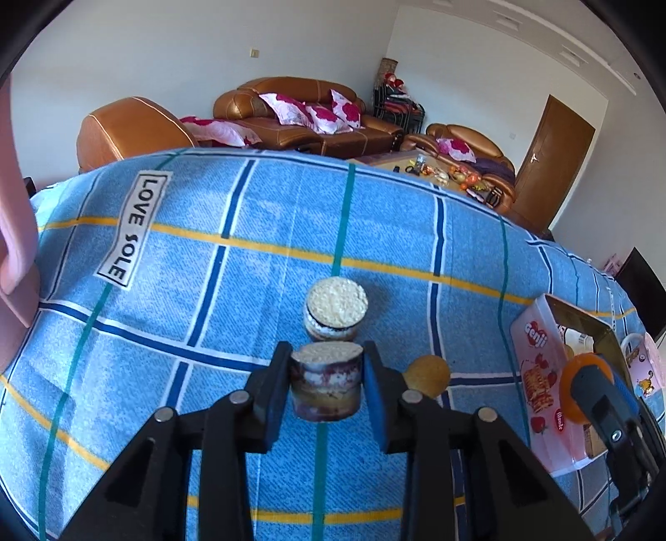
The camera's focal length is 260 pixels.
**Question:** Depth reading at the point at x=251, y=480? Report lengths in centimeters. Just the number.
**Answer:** 8.9

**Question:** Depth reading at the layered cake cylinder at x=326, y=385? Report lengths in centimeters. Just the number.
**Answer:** 9.8

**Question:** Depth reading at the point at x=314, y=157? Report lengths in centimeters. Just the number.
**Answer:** 19.3

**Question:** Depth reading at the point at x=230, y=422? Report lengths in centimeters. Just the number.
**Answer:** 6.7

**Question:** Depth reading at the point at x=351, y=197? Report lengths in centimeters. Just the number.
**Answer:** 18.1

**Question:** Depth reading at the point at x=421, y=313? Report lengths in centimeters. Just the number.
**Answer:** 17.6

